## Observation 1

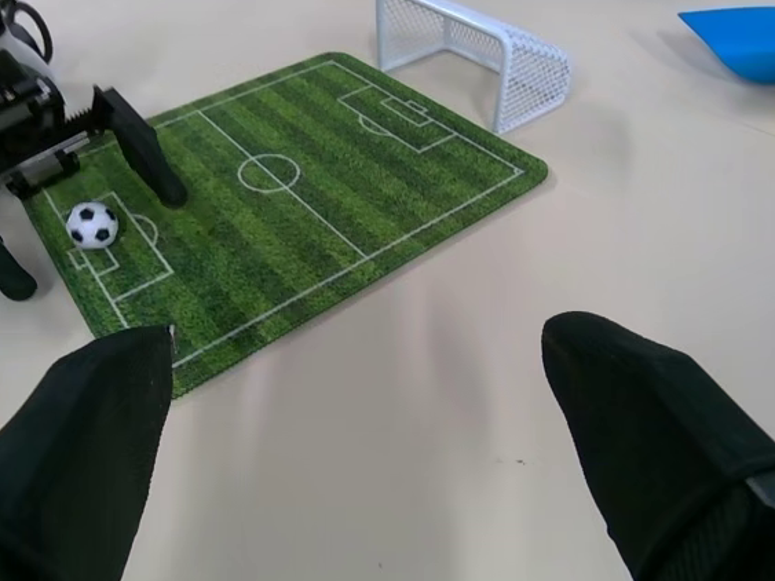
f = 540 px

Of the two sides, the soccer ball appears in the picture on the left.
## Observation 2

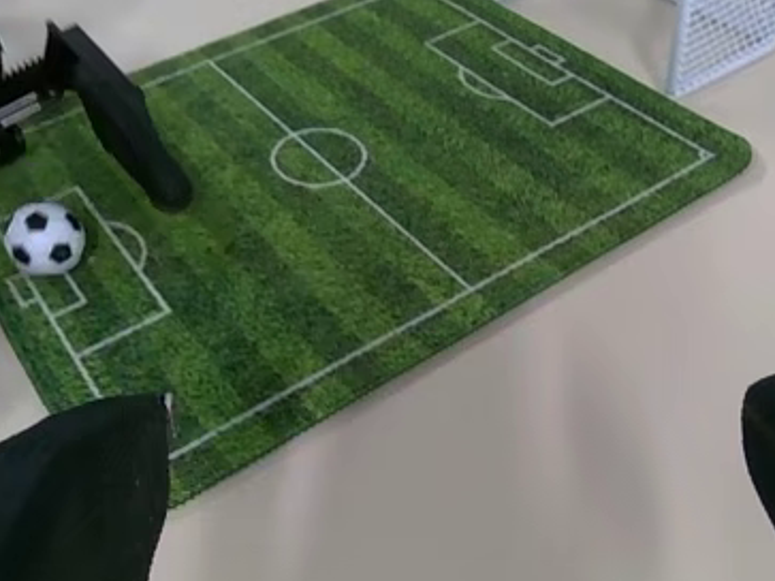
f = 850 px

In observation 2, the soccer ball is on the left.
